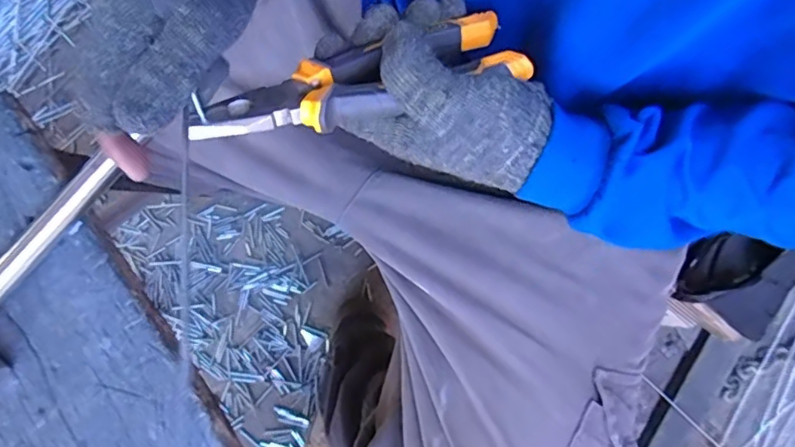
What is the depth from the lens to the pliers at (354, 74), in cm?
32.9
